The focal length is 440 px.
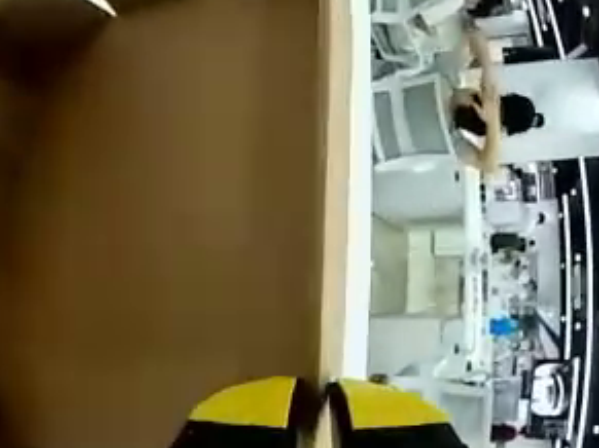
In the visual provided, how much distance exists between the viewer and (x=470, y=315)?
283.9 centimetres

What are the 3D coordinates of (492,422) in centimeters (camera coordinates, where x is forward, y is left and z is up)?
(278.4, -142.9, -151.4)

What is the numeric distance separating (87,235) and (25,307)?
72 mm

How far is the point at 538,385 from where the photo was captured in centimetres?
263.1

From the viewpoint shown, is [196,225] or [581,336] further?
[581,336]

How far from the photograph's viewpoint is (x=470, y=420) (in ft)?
6.222

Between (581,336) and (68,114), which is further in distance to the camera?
(581,336)

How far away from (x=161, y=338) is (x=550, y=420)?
3260 millimetres

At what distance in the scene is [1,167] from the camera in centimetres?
24.4

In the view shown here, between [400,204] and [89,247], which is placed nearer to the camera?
[89,247]

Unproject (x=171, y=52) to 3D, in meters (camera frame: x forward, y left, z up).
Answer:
(0.206, 0.067, 0.088)

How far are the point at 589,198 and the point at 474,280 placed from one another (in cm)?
322.1

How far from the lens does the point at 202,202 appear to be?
0.612 feet

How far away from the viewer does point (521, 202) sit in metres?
5.212

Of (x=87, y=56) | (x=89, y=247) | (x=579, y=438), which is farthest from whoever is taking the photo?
(x=579, y=438)

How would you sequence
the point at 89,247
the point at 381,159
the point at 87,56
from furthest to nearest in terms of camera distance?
the point at 381,159 > the point at 87,56 > the point at 89,247

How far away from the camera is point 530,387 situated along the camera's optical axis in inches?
104.81

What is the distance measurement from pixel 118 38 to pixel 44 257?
13.7cm

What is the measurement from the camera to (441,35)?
2.569 metres

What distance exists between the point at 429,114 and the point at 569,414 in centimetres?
231.9

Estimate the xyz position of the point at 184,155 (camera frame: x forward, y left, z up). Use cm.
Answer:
(19.4, 5.3, 3.1)

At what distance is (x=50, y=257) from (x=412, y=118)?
2109 millimetres

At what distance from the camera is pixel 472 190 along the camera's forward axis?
300.7cm
